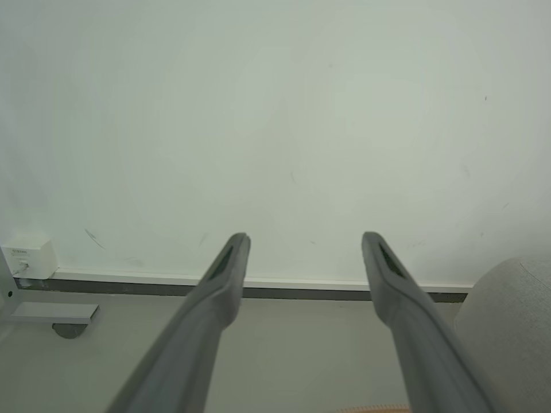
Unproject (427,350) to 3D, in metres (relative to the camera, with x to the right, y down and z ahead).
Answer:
(0.036, 0.034, 0.061)

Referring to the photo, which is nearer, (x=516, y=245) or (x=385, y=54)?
(x=385, y=54)

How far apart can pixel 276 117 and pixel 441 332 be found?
1.938 feet

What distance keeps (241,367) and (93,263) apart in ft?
1.565

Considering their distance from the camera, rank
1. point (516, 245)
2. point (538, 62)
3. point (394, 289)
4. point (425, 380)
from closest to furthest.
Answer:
point (425, 380) < point (394, 289) < point (538, 62) < point (516, 245)

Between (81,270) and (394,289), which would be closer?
(394,289)

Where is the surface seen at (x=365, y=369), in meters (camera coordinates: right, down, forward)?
(0.215, 0.388, 0.629)

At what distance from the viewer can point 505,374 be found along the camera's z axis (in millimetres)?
448

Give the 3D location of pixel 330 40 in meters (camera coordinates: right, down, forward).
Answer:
(0.108, -0.325, 0.548)

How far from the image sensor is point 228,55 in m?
0.560

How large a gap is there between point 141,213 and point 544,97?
3.241 feet

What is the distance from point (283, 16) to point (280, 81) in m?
0.112

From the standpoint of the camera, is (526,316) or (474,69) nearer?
(526,316)

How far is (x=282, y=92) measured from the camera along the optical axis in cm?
58.8

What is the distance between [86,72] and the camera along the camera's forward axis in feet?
1.872

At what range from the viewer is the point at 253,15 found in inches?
20.93

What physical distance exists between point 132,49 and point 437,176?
0.721 metres

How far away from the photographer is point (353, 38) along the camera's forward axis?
21.52 inches

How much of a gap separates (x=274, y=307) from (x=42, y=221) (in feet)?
2.045

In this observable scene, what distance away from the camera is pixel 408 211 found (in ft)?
2.331

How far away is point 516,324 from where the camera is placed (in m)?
0.445

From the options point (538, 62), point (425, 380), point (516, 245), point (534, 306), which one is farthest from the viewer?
point (516, 245)

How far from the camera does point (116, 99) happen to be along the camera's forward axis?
593 millimetres
